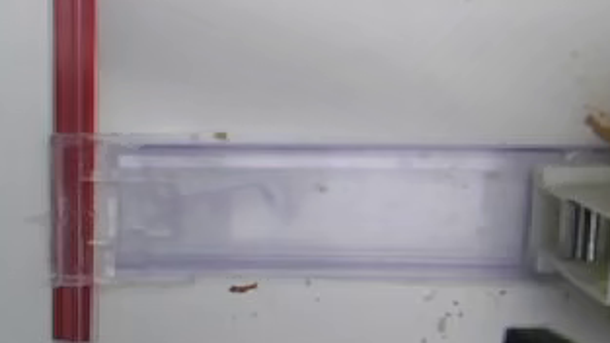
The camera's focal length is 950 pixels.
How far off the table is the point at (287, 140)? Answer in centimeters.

Its height is 0.0 cm.

